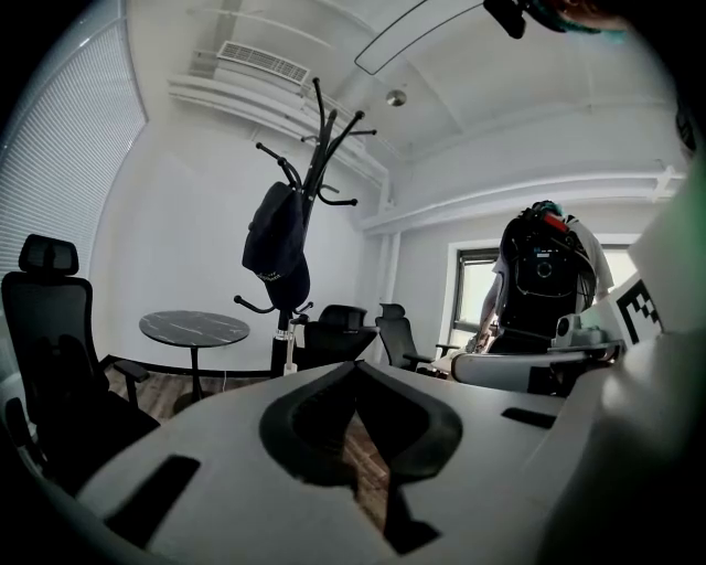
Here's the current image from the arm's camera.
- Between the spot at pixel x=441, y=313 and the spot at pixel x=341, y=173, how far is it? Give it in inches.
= 87.7
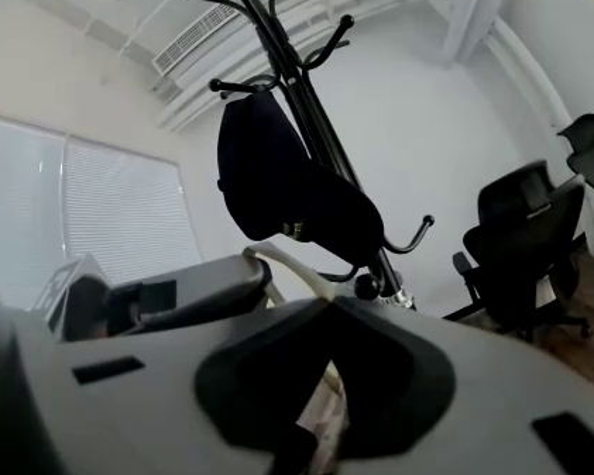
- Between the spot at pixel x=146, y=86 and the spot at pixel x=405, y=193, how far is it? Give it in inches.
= 113.2
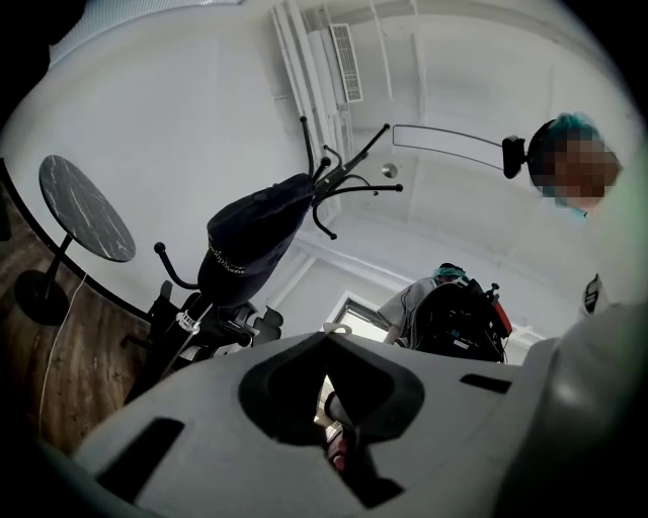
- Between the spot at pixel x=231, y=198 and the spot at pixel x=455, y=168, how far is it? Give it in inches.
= 100.8
